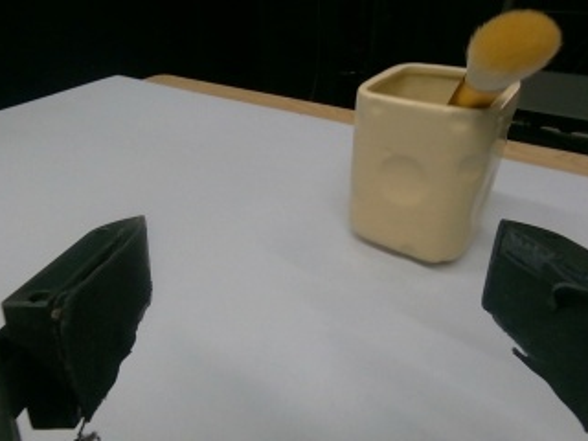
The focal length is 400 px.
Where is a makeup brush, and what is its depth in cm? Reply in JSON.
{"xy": [513, 43], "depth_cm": 17.2}
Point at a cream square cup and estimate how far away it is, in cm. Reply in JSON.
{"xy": [427, 142], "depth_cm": 22.5}
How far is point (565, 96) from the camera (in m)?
1.459
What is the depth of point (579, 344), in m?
0.067
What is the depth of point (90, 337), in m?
0.068
